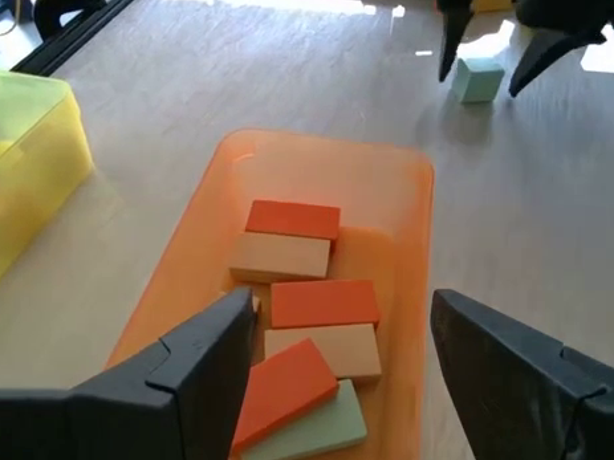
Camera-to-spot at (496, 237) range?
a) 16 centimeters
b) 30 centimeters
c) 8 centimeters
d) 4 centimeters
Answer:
b
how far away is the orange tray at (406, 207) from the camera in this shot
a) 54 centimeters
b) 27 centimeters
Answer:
b
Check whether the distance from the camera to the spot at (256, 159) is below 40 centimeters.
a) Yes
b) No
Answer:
a
